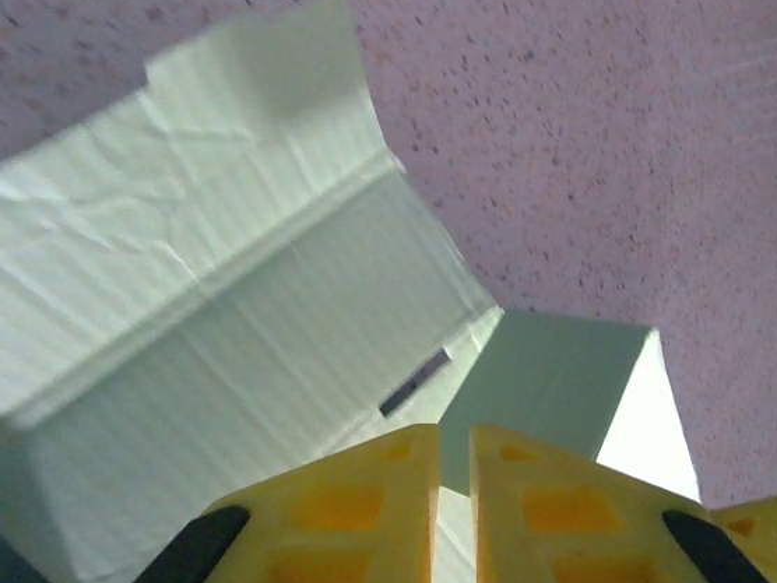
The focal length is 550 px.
- How far should you strafe to line up with the paper box located at 234,285, in inches?
- left: 2.2 inches
- In this picture, how far from the camera is the paper box located at 234,285, in inches?
- 5.3 inches
